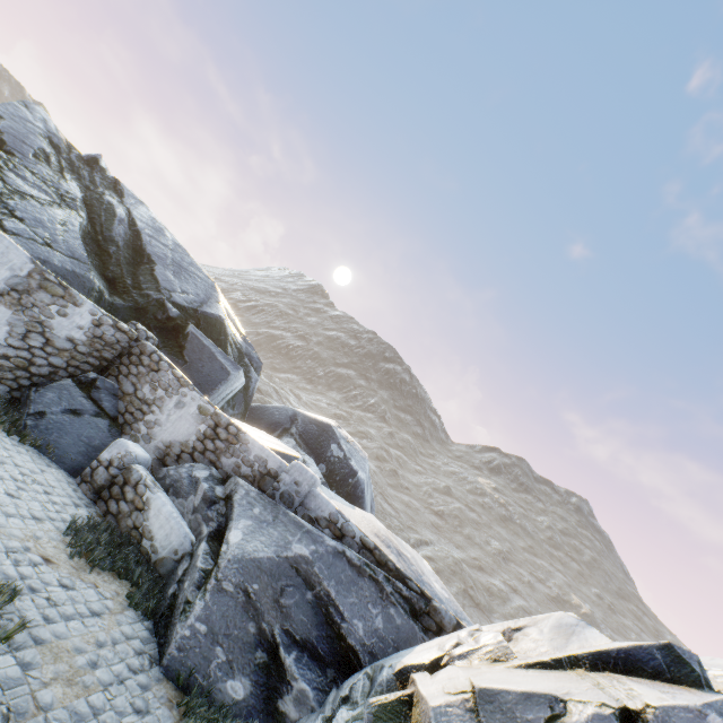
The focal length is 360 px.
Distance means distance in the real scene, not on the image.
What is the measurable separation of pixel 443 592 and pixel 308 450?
8.23m

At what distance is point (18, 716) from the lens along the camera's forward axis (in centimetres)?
339

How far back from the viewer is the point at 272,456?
8383 millimetres

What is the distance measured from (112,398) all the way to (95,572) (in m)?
4.75

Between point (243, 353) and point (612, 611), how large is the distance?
77249 mm

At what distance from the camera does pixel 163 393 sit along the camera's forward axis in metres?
9.34

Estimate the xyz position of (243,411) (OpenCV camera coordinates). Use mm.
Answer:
(-5919, 2521, 18125)

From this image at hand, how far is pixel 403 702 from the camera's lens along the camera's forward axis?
4383 mm

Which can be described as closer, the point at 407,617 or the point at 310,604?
the point at 310,604

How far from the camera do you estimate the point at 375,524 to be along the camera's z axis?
1373 centimetres

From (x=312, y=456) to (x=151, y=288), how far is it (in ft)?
32.7

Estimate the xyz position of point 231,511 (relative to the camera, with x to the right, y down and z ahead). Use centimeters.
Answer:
(-254, 291, 704)

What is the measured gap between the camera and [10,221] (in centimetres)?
943

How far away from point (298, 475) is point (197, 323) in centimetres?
895

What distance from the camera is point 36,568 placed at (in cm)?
501

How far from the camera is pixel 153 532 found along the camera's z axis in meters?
7.07

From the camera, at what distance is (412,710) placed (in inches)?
168

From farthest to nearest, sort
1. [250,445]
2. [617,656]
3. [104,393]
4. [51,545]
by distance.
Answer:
1. [104,393]
2. [250,445]
3. [51,545]
4. [617,656]

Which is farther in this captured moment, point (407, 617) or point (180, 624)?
point (407, 617)

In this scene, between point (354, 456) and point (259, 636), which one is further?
point (354, 456)

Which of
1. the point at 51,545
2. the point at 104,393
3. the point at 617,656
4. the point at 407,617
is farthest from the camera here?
the point at 104,393

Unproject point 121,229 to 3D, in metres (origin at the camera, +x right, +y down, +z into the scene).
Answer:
(-9.13, -5.01, 13.75)

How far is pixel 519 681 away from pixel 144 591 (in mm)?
5713
